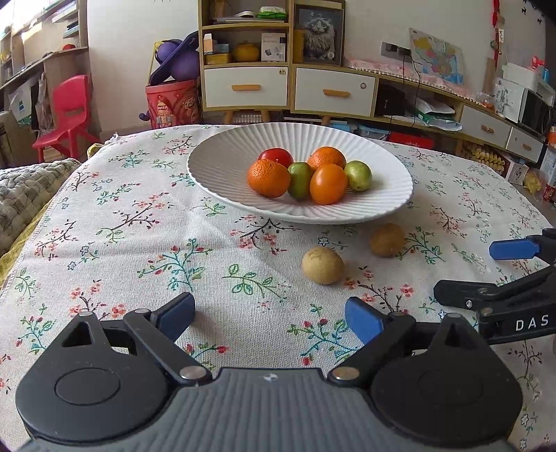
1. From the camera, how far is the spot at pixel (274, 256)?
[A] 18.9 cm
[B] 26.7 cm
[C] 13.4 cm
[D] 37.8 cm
A
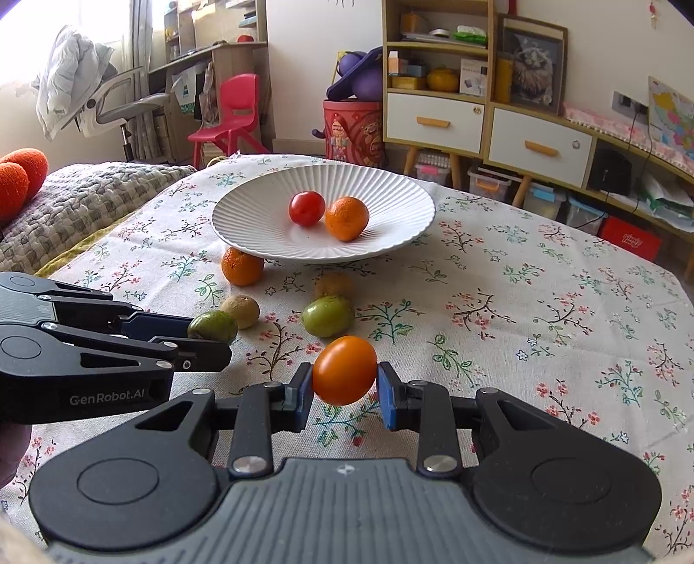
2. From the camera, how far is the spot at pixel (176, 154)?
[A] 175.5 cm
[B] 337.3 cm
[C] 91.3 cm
A
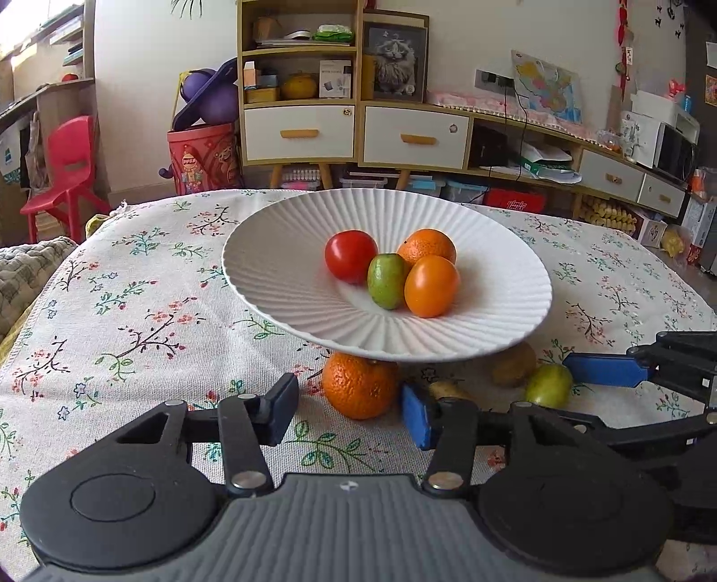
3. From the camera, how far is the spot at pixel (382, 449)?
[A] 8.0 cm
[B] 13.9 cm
B
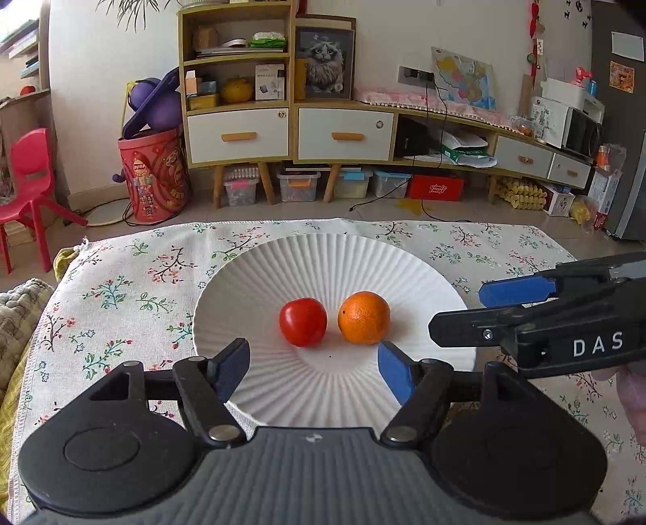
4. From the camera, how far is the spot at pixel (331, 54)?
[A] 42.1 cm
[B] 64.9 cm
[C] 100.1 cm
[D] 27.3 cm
C
